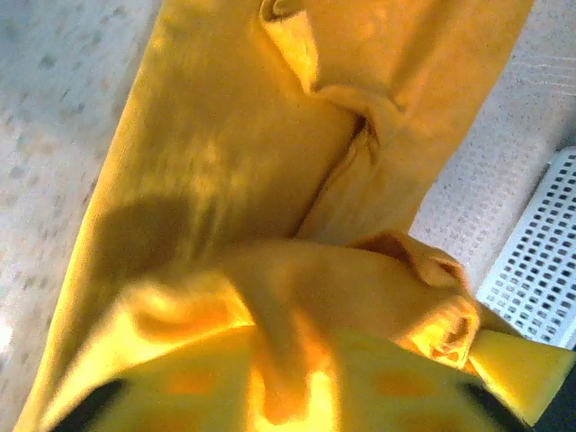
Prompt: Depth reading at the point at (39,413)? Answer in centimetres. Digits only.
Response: 13.2

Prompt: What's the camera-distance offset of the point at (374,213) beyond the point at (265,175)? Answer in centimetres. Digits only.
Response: 5.3

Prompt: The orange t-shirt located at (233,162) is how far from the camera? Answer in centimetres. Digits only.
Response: 14.1

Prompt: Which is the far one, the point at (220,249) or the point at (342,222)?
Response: point at (342,222)

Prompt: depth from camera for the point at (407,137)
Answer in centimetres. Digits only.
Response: 20.0

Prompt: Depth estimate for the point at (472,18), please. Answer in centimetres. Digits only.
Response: 19.6

